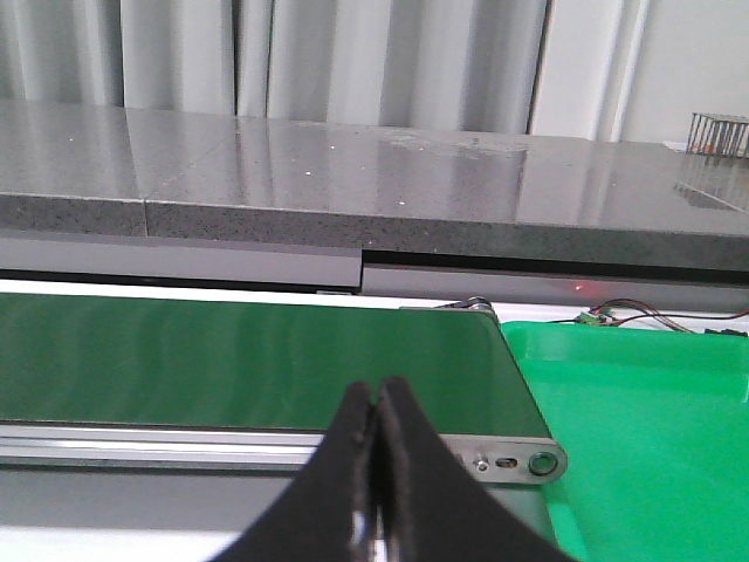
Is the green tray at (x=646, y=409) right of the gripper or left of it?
right

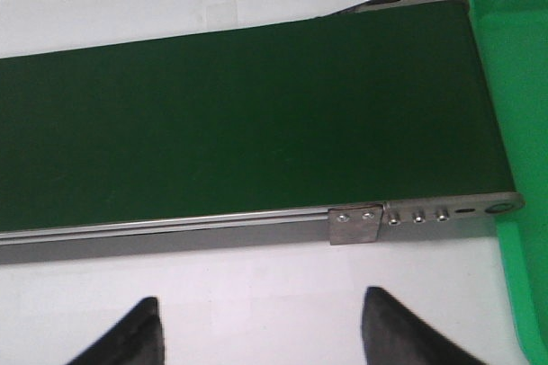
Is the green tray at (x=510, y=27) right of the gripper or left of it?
right

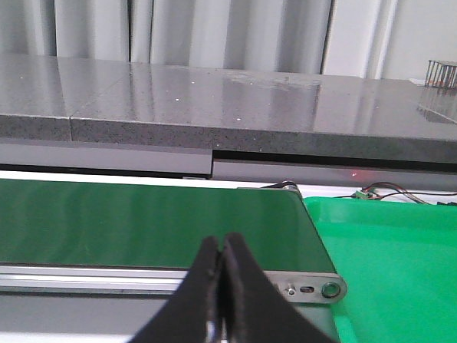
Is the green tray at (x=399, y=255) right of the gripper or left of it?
right

